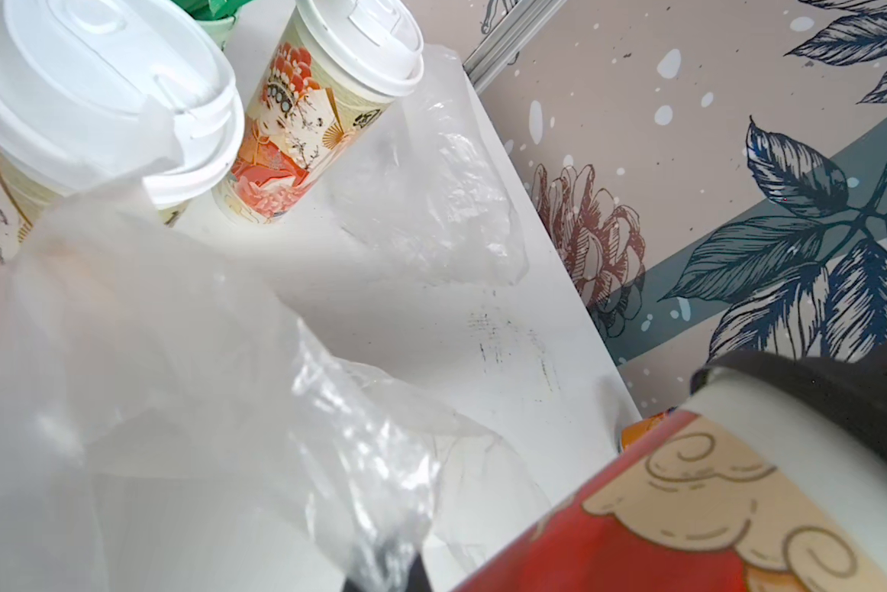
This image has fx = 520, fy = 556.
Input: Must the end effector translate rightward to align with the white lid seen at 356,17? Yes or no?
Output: No.
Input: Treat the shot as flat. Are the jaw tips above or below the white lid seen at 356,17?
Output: Below.
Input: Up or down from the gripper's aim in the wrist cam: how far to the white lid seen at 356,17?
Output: 7.2 cm up.
